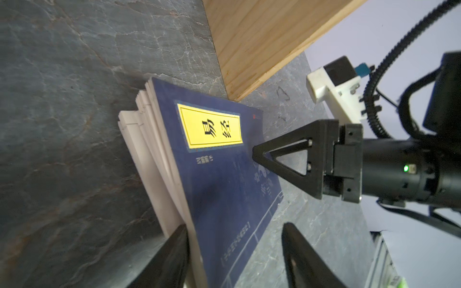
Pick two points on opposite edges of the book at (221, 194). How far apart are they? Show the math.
Actual span ≈ 13.1 cm
Edges: (176, 86), (248, 258)
Span in the image = √((248 − 176)² + (258 − 86)²) = 186 px
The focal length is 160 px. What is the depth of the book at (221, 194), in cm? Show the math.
Depth = focal length × actual span / span in the image = 160 × 13.1 / 186 = 11.3 cm
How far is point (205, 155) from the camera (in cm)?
11.9
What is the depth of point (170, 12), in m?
0.221
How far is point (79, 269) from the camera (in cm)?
10.6
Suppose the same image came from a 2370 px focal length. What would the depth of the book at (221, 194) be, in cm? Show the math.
Depth = focal length × actual span / span in the image = 2370 × 13.1 / 186 = 166.9 cm
